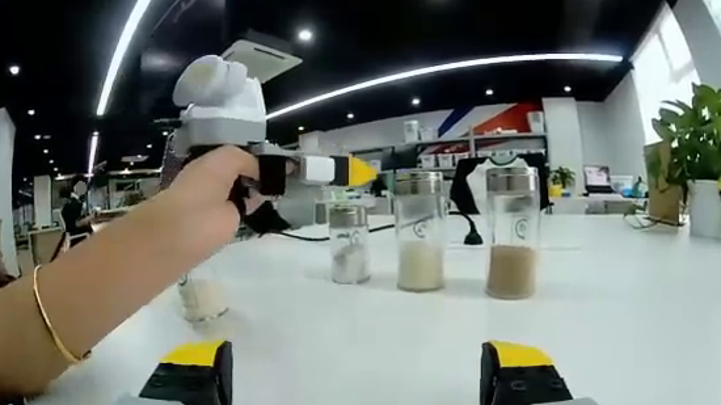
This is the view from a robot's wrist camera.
the small jar located at x=418, y=189 aperture needed: 0.05 m.
the small jar located at x=418, y=189 overall length: 0.12 m.
